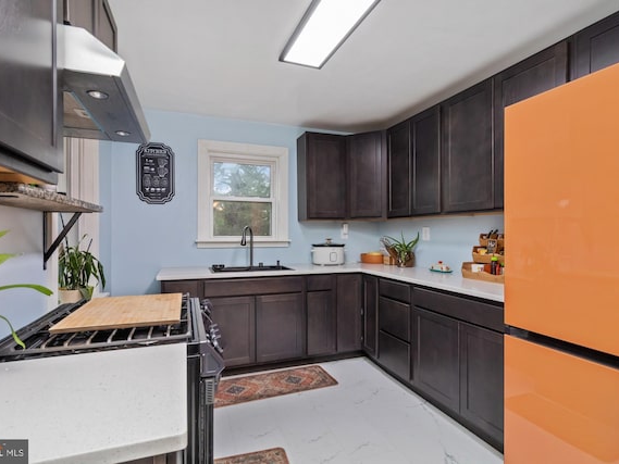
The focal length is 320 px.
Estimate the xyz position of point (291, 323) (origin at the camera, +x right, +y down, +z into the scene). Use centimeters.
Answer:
(-17, 82, 291)

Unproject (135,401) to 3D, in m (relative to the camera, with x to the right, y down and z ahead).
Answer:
(-0.37, 0.36, 0.68)

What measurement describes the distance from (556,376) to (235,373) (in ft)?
7.42

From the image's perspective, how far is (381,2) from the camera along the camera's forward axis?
1676 millimetres

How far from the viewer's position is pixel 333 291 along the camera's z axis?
3.04 metres

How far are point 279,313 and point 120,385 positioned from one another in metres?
2.16

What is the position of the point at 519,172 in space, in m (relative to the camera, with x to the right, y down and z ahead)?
(0.92, -0.26, 1.45)

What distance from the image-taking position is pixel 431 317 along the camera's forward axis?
89.0 inches

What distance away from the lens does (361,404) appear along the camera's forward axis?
2305mm

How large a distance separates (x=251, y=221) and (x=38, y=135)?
2.73 m

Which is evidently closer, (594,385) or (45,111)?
(45,111)

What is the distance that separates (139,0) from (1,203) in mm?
1217

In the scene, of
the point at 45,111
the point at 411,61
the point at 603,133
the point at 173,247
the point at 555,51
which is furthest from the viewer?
the point at 173,247

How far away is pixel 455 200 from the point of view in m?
2.46

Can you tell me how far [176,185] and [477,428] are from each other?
303 cm

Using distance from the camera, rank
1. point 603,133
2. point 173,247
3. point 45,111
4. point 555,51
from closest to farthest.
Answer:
1. point 45,111
2. point 603,133
3. point 555,51
4. point 173,247

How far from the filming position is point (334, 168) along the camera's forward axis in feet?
11.2

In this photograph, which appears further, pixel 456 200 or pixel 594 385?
pixel 456 200

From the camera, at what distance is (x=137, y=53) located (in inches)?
83.3

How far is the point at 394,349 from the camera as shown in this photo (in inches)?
105

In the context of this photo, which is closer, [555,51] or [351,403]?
[555,51]

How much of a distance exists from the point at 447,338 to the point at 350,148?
2070 mm

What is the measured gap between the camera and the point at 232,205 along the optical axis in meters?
3.36
